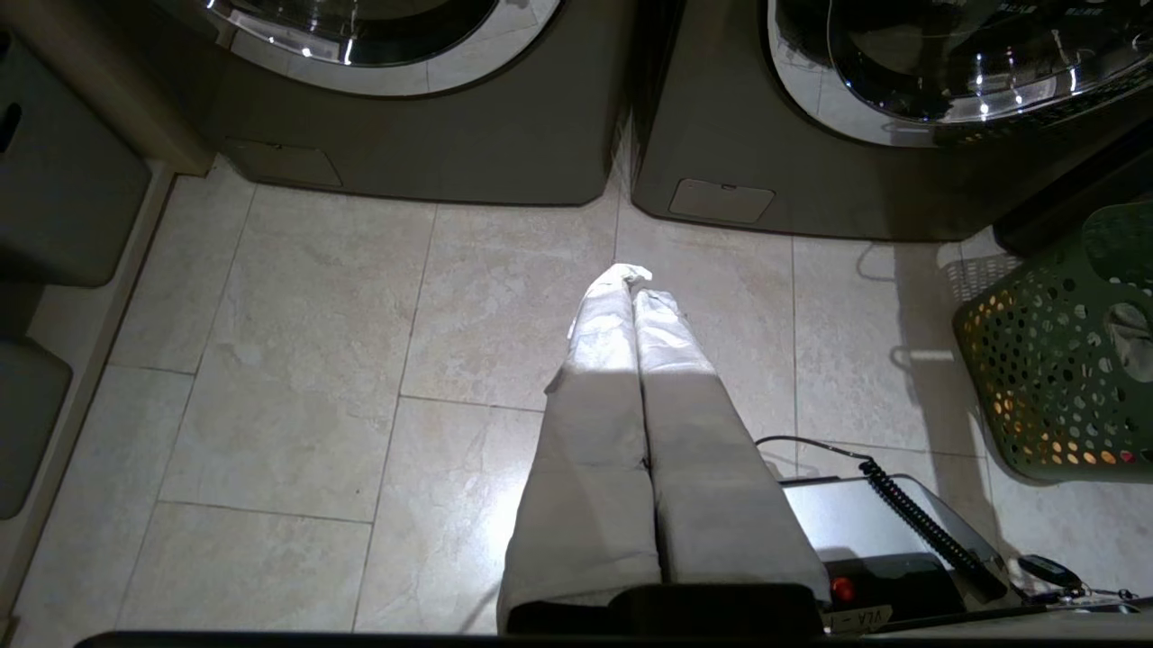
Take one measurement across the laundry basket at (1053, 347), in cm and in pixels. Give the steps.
Physical size: about 36.4 cm
Edges: (1053, 247), (1053, 480)
Size in pixels = 480 - 247 = 233 px
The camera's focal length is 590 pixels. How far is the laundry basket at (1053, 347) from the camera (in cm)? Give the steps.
Distance from the camera = focal length * physical size / size in pixels = 590 * 36.4 / 233 = 92.2 cm
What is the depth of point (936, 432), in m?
1.019
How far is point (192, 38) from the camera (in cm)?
76.5
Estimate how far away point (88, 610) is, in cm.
87.8
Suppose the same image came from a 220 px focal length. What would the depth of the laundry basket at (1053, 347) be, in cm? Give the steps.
Distance from the camera = focal length * physical size / size in pixels = 220 * 36.4 / 233 = 34.4 cm
